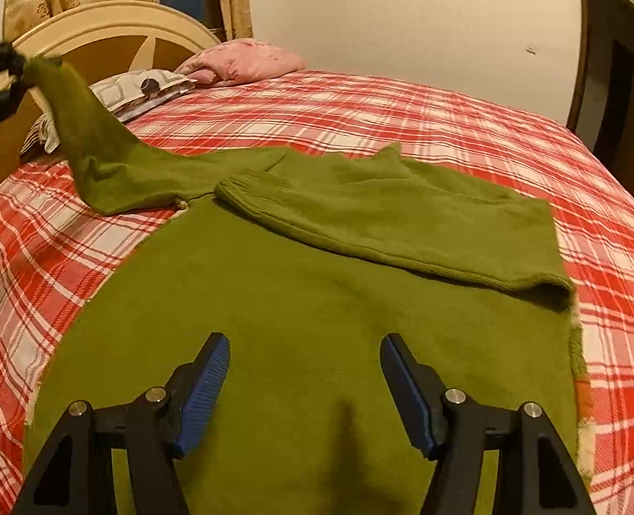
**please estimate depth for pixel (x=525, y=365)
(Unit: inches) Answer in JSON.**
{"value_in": 5.7}

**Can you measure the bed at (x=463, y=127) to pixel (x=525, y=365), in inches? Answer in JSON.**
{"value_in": 22.3}

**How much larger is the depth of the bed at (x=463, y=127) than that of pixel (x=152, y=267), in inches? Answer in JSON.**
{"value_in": 12.7}

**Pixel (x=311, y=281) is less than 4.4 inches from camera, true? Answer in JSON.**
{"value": false}

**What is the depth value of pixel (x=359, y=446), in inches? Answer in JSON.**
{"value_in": 4.8}

